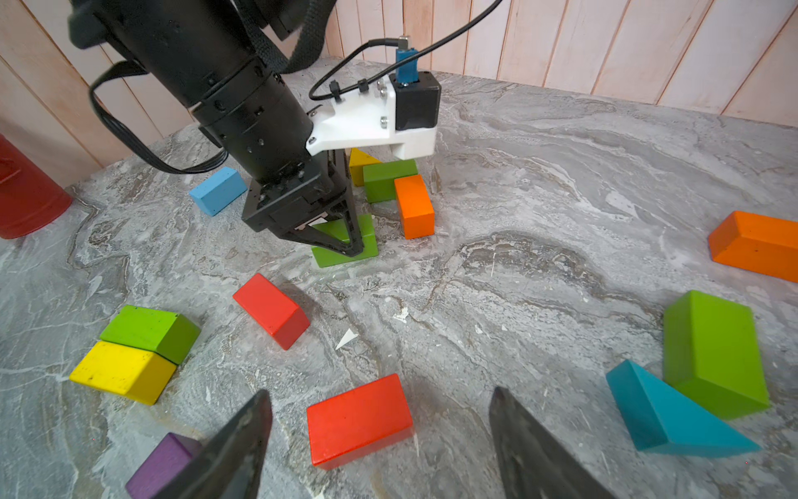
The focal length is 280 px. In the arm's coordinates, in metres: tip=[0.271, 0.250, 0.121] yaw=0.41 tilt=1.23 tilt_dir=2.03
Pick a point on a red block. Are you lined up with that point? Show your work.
Red block: pixel (361, 421)
Spot straight below the gripper: (408, 462)
Gap right in the picture ≈ -0.024 m
Gap up in the picture ≈ 0.014 m
Picture right, in the arm's axes = (cos(yaw), sin(yaw)) = (cos(0.41), sin(0.41)) = (0.917, 0.399)
Picture up, in the arm's axes = (-sin(yaw), cos(yaw)) = (-0.399, 0.917)
Move = gap right * picture right + gap up * picture up = -0.024 * (0.917, 0.399) + 0.014 * (-0.399, 0.917) = (-0.028, 0.003) m
Goal = tip + move = (0.271, 0.250) + (-0.028, 0.003) = (0.243, 0.253) m
Distance to move = sqrt((-0.028)^2 + 0.003^2) = 0.028 m
Lined up (within 0.02 m)? 0.028 >= 0.02, so no
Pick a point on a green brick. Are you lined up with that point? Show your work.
Green brick: pixel (159, 331)
Spot straight below the gripper: (408, 462)
Gap right in the picture ≈ -0.191 m
Gap up in the picture ≈ 0.075 m
Picture right, in the arm's axes = (cos(yaw), sin(yaw)) = (cos(0.41), sin(0.41)) = (0.917, 0.399)
Picture up, in the arm's axes = (-sin(yaw), cos(yaw)) = (-0.399, 0.917)
Move = gap right * picture right + gap up * picture up = -0.191 * (0.917, 0.399) + 0.075 * (-0.399, 0.917) = (-0.205, -0.007) m
Goal = tip + move = (0.271, 0.250) + (-0.205, -0.007) = (0.066, 0.243) m
Distance to move = sqrt((-0.205)^2 + (-0.007)^2) = 0.205 m
Lined up (within 0.02 m)? 0.205 >= 0.02, so no
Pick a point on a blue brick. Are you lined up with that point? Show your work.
Blue brick: pixel (222, 188)
Spot straight below the gripper: (408, 462)
Gap right in the picture ≈ -0.217 m
Gap up in the picture ≈ 0.259 m
Picture right, in the arm's axes = (cos(yaw), sin(yaw)) = (cos(0.41), sin(0.41)) = (0.917, 0.399)
Picture up, in the arm's axes = (-sin(yaw), cos(yaw)) = (-0.399, 0.917)
Move = gap right * picture right + gap up * picture up = -0.217 * (0.917, 0.399) + 0.259 * (-0.399, 0.917) = (-0.302, 0.151) m
Goal = tip + move = (0.271, 0.250) + (-0.302, 0.151) = (-0.031, 0.401) m
Distance to move = sqrt((-0.302)^2 + 0.151^2) = 0.338 m
Lined up (within 0.02 m)? 0.338 >= 0.02, so no
